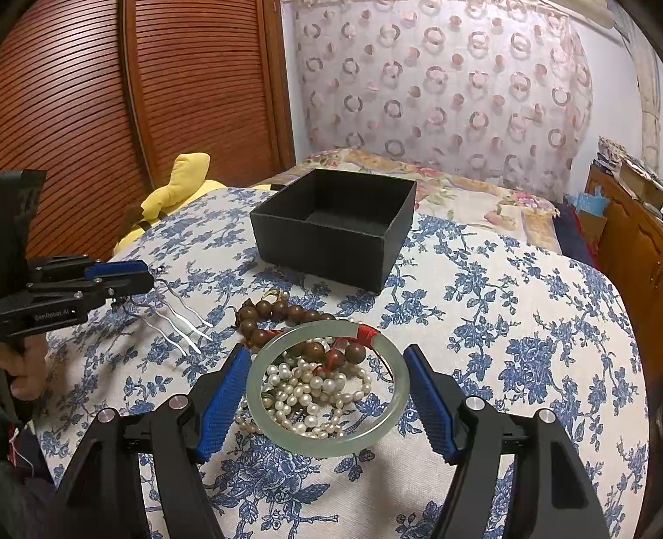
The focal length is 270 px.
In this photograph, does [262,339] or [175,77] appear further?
[175,77]

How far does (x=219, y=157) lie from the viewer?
0.997 metres

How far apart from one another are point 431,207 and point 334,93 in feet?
4.958

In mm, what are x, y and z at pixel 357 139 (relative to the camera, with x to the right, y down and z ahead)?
(215, -1063, 2017)

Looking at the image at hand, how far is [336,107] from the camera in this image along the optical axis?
75.52 inches

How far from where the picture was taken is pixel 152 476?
0.104 m

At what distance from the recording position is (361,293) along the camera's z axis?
0.747ft

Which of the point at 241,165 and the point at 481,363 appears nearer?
the point at 481,363

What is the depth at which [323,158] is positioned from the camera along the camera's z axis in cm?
133.4

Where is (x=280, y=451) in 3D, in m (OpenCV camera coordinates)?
(-0.029, 0.105, 0.128)

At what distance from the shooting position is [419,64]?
143.2cm

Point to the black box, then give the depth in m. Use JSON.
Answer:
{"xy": [328, 249], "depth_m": 0.219}

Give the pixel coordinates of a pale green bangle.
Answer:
(258, 380)

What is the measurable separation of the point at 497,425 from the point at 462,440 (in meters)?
0.012

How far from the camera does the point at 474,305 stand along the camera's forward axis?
8.09 inches

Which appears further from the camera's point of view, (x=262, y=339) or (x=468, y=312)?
(x=468, y=312)

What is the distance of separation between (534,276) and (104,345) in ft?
1.476

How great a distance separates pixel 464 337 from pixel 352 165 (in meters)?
1.257

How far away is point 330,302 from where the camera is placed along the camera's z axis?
0.727 feet
